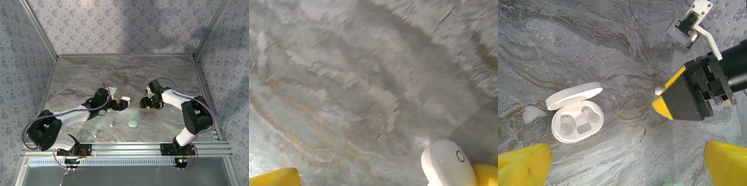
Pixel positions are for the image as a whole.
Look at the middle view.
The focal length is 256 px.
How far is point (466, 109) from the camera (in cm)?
8.9
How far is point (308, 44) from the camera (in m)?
0.104
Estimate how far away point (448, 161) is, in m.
0.085
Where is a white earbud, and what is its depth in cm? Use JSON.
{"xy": [449, 175], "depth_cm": 8.2}
